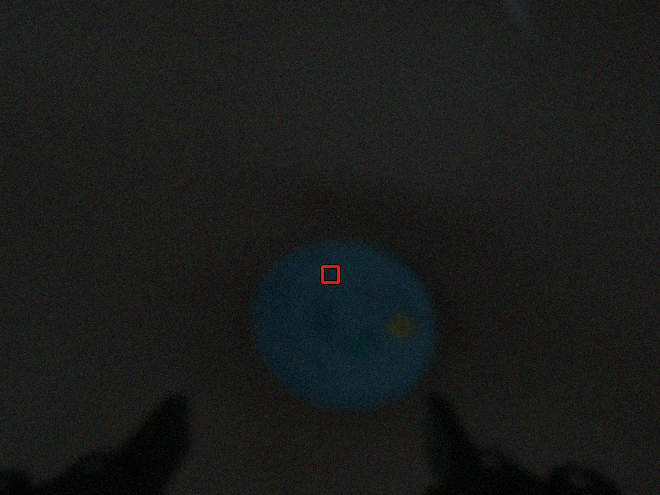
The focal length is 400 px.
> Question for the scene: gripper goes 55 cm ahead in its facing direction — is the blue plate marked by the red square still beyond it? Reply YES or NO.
NO.
